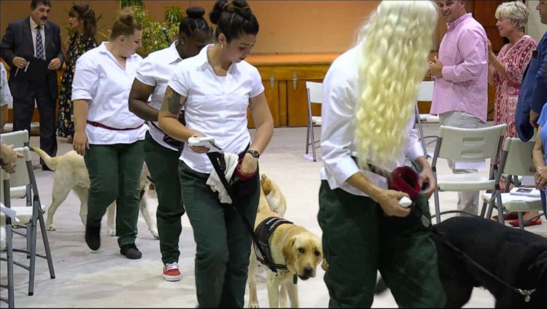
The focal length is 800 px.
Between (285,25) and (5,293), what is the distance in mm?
8718

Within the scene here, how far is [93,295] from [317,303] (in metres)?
1.77

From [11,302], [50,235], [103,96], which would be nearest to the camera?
[11,302]

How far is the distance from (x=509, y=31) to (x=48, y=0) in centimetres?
434

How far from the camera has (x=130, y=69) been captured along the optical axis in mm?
4570

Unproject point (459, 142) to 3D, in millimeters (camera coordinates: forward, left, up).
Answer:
(4691, -1089, 69)

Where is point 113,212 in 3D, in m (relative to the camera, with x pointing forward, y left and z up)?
(5.32, 1.06, -0.38)

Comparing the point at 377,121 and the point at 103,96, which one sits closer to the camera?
the point at 377,121

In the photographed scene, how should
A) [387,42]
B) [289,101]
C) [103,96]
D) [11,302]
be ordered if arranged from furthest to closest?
[289,101] > [103,96] > [11,302] > [387,42]

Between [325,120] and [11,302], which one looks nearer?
[325,120]

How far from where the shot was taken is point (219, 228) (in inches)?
115

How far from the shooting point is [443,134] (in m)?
4.69

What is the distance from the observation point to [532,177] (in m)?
5.14

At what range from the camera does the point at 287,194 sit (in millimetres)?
6473

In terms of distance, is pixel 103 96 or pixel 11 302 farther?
pixel 103 96

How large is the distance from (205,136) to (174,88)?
0.22 meters

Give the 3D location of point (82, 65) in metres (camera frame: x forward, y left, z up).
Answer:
(4.46, 1.06, 0.49)

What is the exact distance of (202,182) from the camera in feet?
9.87

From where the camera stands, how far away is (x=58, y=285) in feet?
13.8

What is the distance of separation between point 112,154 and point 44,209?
48 centimetres

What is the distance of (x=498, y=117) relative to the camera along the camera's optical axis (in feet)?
19.0

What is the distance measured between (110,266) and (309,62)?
6.20 metres

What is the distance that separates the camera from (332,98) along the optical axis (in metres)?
2.36
